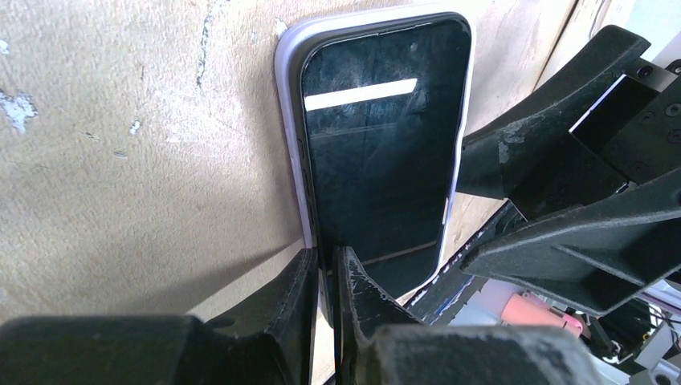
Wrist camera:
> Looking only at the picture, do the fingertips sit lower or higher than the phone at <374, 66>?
Lower.
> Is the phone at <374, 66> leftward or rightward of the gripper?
Right.
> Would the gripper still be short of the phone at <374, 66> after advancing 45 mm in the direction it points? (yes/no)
No.
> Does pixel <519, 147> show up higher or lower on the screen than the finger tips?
Higher.
